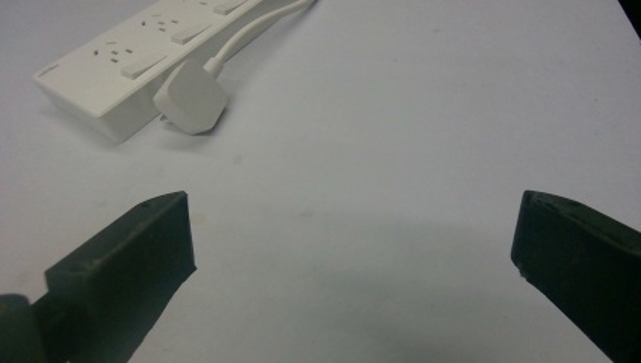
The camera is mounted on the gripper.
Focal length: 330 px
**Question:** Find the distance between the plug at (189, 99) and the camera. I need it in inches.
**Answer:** 7.8 inches

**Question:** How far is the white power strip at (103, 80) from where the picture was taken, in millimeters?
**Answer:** 219 millimeters

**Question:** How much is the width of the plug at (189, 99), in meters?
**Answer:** 0.037 meters

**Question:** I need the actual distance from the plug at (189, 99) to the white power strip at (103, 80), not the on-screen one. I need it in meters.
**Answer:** 0.072 meters

